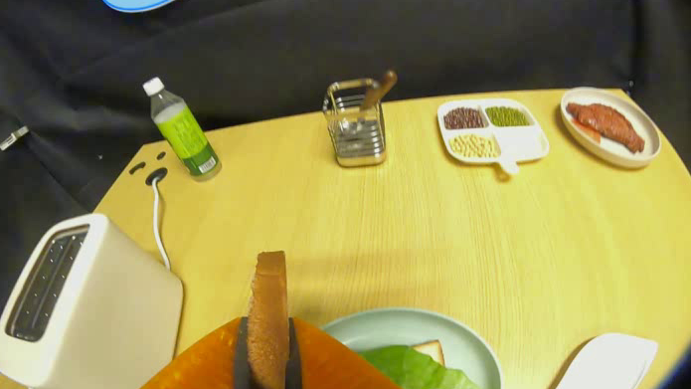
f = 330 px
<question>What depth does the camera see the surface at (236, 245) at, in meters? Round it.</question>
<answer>0.40m</answer>
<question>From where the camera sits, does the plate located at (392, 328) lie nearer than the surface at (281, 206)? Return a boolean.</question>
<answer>True</answer>
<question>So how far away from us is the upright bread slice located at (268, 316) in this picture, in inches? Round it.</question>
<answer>5in</answer>
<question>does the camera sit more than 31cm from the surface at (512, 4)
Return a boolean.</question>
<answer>True</answer>
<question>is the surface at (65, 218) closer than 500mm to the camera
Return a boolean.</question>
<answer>False</answer>
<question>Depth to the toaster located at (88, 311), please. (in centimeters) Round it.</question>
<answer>18cm</answer>
